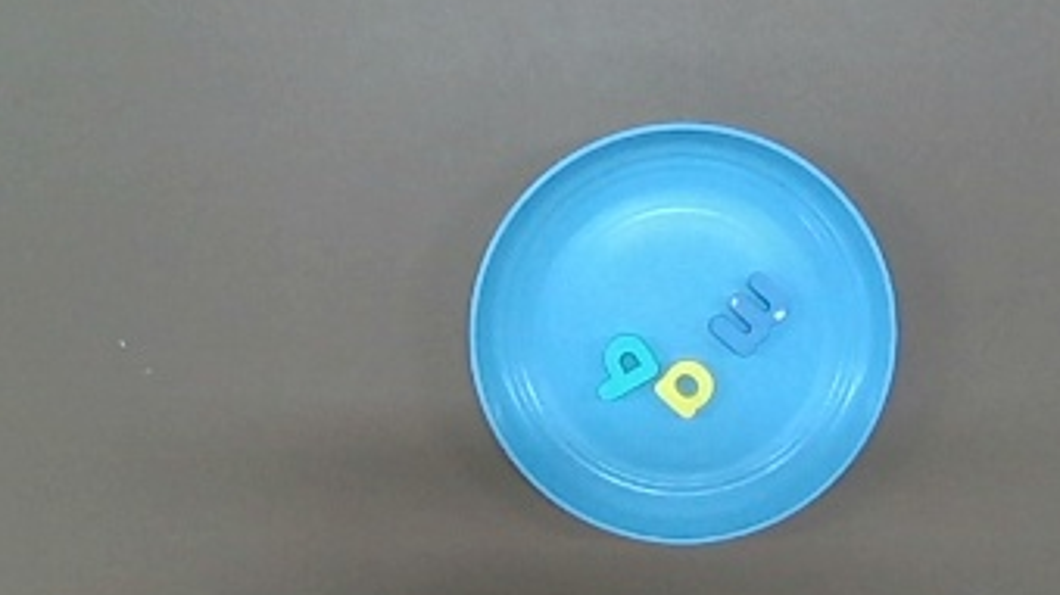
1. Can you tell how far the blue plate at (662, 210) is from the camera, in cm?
57.1
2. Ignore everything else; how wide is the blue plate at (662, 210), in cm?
19.7
